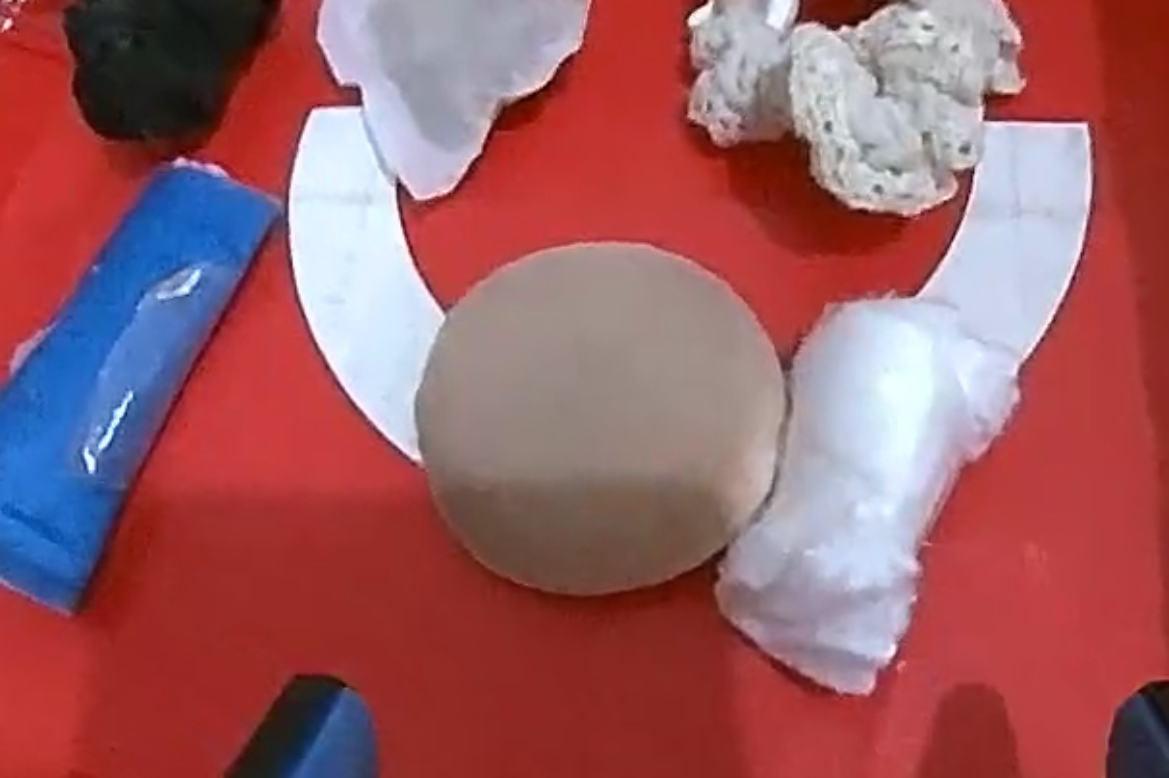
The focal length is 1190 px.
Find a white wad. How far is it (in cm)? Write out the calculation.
Location: (863, 486)
Opposite edges: (774, 659), (938, 306)
Apparent size = sqrt((938 - 774)^2 + (659 - 306)^2) = 389 px
True size: about 5.1 cm
Distance = focal length * true size / apparent size = 1190 * 5.1 / 389 = 15.6 cm
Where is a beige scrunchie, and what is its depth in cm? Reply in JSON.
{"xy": [863, 51], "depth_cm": 17.2}
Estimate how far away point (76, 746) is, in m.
0.156
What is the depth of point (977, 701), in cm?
15.3
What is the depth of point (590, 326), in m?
0.173
